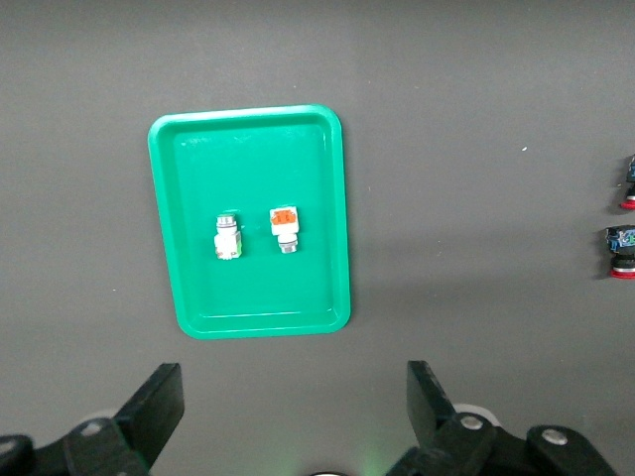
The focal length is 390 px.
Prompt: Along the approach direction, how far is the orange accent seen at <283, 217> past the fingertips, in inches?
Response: Something like 15.2 inches.

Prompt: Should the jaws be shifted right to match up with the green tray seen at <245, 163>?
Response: No

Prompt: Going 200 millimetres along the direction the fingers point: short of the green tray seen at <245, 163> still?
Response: Yes

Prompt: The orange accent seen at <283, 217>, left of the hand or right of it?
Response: That's left.

